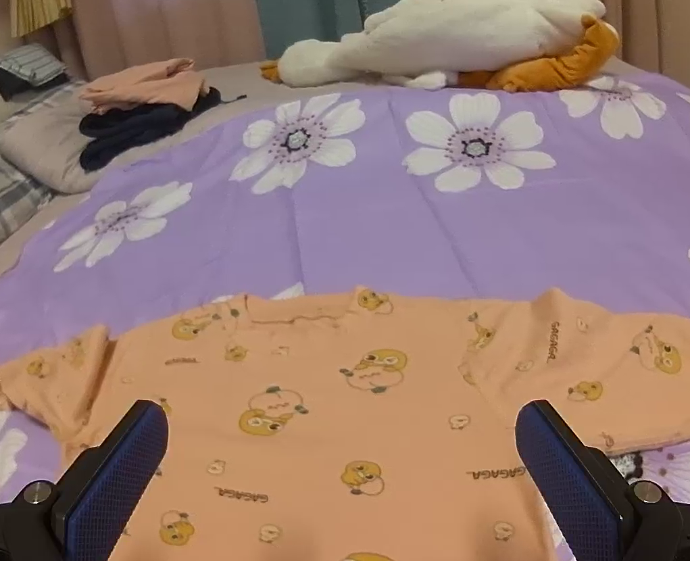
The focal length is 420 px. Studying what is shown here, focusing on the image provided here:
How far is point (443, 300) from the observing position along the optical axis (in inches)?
13.59

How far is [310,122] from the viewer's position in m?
0.684

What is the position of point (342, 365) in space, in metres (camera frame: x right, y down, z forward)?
(-0.002, 0.064, 0.309)

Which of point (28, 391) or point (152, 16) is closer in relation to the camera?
point (28, 391)

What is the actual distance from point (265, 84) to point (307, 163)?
0.536 meters

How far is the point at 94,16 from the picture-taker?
1.194 meters

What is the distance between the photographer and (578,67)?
22.49 inches

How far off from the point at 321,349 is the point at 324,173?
34.5 centimetres

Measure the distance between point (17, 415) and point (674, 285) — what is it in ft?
2.122

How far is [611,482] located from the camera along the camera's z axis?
66 millimetres

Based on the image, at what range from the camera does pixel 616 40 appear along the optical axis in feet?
1.672

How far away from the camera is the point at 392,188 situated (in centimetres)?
53.7

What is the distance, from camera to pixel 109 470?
74 mm

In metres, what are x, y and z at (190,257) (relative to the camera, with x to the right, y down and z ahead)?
(-0.189, -0.029, 0.488)

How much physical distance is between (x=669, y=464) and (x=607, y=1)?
1.573 m

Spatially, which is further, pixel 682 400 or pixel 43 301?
pixel 43 301

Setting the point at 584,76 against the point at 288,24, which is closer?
the point at 584,76

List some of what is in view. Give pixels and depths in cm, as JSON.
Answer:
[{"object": "purple flowered sheet", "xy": [482, 233], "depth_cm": 42.4}]
